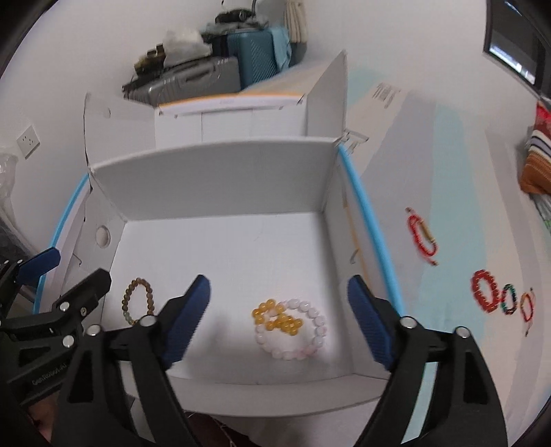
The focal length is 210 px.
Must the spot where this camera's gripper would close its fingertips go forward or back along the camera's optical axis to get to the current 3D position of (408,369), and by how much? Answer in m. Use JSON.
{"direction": "back", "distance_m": 0.084}

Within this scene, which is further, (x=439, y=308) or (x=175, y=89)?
(x=175, y=89)

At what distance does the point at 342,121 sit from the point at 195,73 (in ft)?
2.272

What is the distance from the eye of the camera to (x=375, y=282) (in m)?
0.142

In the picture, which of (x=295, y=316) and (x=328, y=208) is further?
(x=328, y=208)

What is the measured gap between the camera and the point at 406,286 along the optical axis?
0.235 metres

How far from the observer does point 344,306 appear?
0.708ft

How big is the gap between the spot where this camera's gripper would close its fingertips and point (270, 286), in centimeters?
11.7

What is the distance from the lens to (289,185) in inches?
10.31

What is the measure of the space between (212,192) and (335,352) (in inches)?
9.51

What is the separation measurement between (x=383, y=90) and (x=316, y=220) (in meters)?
0.825

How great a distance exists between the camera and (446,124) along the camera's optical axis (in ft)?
1.962

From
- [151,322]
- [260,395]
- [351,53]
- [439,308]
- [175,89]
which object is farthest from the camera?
[351,53]

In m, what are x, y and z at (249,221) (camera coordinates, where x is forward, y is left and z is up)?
(0.295, 0.044, 0.003)

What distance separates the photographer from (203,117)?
1.289 feet

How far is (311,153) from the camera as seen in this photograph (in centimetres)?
22.6

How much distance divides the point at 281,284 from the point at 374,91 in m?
0.891

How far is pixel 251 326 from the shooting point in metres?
0.211

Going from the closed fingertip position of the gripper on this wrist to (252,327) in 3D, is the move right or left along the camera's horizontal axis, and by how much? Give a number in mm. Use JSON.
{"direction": "left", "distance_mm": 32}

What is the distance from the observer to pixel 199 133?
40.3cm

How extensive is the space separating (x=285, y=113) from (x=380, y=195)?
0.254m

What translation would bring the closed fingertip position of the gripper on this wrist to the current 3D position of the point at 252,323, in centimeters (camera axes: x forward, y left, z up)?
(8.4, 3.2, -7.2)

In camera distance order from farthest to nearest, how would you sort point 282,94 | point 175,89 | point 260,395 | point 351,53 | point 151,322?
point 351,53 → point 175,89 → point 282,94 → point 260,395 → point 151,322

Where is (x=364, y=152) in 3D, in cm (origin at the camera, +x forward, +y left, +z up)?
(43.1, -18.7, 16.1)

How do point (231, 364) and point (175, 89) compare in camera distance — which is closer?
point (231, 364)

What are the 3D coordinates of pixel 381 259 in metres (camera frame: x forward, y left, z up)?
(0.135, -0.070, -0.025)
